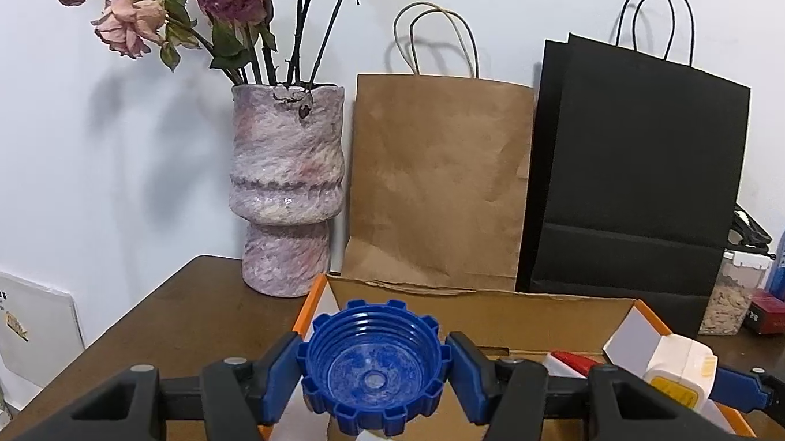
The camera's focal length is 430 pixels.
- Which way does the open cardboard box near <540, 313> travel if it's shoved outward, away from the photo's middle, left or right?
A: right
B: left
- A: right
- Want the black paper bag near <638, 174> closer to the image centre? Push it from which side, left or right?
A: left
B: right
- B: right
